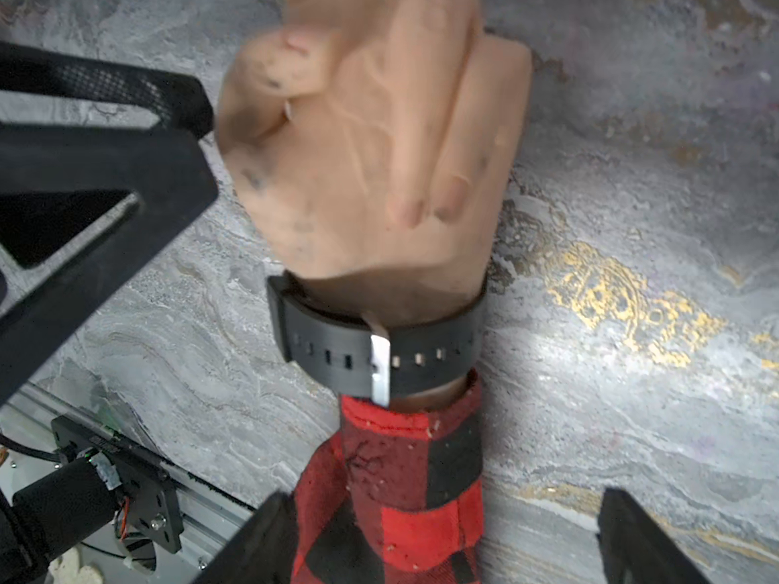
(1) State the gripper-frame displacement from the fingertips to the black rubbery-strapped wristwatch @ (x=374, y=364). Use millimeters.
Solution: Left by 23 mm, up by 7 mm and forward by 39 mm.
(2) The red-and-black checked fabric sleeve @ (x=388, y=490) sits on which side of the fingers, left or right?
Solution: Left.
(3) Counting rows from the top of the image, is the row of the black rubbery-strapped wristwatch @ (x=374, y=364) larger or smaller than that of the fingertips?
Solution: Smaller.
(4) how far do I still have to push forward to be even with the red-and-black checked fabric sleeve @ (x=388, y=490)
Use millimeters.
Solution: 48 mm.
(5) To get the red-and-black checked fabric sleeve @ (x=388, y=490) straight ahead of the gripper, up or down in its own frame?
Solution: Down.
